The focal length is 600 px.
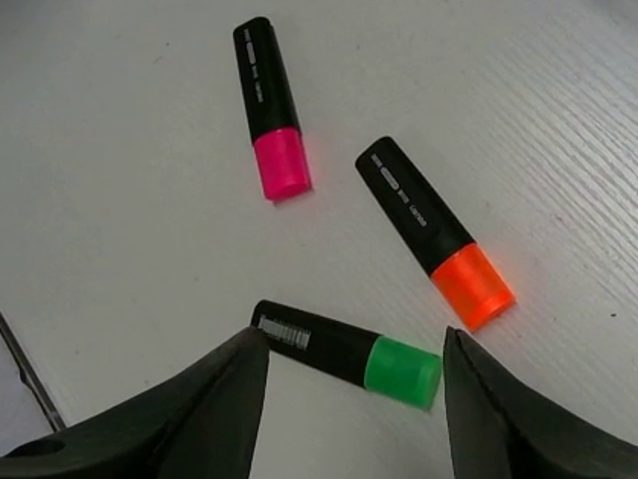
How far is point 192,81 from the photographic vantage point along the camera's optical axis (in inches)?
14.85

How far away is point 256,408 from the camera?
0.139 metres

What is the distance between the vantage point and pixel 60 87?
1.420 ft

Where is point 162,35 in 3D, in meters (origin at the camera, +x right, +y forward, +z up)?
(-0.098, 0.395, 0.128)

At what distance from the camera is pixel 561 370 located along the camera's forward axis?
0.830 feet

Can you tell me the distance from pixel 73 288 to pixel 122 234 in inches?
2.02

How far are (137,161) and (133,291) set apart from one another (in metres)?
0.081

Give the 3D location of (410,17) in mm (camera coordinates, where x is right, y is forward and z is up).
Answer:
(48, 315, 116)

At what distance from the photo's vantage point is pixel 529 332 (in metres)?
0.262

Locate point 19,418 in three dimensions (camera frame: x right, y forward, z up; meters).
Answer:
(-0.195, 0.401, -0.118)

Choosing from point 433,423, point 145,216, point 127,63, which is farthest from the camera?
point 127,63

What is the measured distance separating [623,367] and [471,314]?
69 millimetres

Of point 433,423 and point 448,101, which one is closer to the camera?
point 433,423

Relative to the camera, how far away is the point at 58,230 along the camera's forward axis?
41.3 centimetres

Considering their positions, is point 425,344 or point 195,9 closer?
point 425,344

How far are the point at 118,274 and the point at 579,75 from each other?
0.287 meters

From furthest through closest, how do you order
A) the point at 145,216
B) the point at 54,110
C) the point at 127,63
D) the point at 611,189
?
the point at 54,110 → the point at 127,63 → the point at 145,216 → the point at 611,189

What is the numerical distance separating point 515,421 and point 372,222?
225 mm

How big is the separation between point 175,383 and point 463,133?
0.223 metres

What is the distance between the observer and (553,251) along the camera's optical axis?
10.34 inches

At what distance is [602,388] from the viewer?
24.4 centimetres

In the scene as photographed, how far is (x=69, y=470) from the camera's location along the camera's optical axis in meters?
0.063

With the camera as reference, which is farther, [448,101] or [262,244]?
[262,244]
